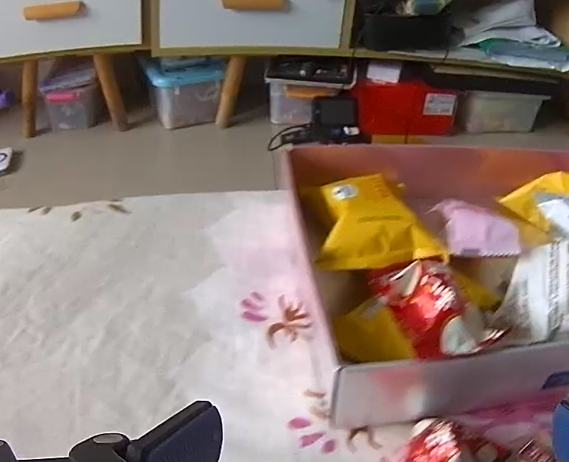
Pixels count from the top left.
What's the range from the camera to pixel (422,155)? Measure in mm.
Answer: Approximately 385 millimetres.
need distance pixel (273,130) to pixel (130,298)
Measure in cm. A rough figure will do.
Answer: Approximately 90 centimetres.
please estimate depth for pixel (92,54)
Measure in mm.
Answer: Approximately 1039 millimetres.
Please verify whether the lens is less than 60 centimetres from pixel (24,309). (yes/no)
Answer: Yes.
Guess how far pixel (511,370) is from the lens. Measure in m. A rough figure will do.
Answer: Approximately 0.23 metres.
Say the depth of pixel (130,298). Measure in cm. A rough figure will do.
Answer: Approximately 32 centimetres.
